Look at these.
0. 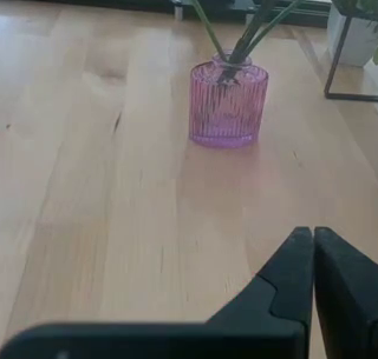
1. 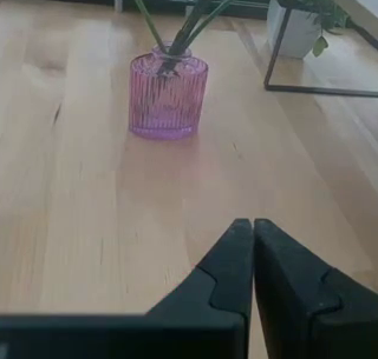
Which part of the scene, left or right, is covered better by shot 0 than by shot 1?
left

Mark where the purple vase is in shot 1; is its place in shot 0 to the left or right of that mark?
right

